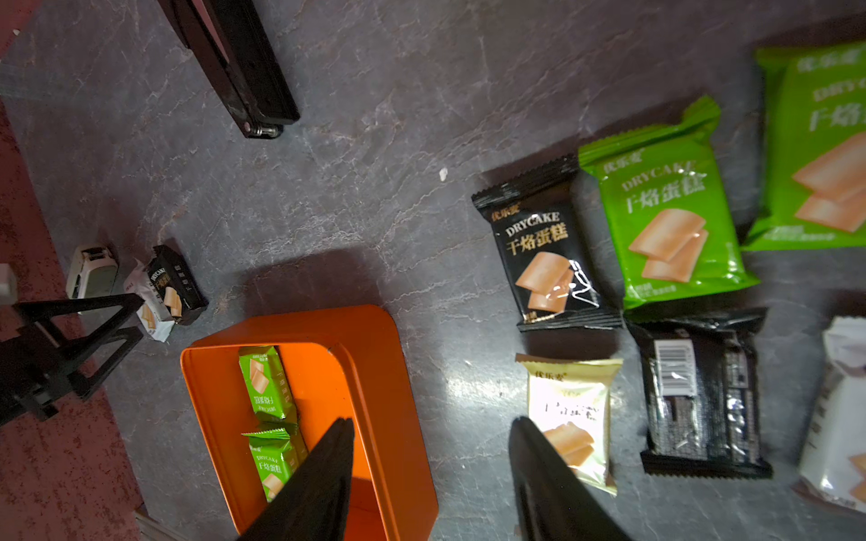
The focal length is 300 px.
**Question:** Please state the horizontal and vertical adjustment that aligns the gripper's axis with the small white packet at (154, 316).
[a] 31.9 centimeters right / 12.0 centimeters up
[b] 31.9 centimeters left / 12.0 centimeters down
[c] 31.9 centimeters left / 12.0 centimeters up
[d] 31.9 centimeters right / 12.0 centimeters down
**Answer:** [b]

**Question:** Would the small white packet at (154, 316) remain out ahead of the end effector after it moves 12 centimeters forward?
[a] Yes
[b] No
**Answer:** [a]

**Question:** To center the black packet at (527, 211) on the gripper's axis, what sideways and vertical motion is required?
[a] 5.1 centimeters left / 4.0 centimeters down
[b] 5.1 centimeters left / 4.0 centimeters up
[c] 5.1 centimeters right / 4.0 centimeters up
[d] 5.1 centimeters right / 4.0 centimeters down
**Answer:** [c]

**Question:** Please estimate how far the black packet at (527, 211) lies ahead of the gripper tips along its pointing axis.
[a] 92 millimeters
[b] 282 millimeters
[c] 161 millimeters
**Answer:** [a]

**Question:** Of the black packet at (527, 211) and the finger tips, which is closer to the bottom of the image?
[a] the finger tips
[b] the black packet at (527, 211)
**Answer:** [a]

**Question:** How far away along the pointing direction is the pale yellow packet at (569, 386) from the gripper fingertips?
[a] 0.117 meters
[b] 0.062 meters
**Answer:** [b]

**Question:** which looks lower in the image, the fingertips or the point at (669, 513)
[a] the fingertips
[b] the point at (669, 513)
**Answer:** [b]

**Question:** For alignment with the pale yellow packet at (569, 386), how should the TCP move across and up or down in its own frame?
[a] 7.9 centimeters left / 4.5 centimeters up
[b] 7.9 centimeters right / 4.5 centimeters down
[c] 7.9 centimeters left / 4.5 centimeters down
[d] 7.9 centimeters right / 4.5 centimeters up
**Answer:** [b]

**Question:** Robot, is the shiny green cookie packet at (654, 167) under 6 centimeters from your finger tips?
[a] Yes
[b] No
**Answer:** [b]

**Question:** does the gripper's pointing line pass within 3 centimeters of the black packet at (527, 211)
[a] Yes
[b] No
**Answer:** [b]

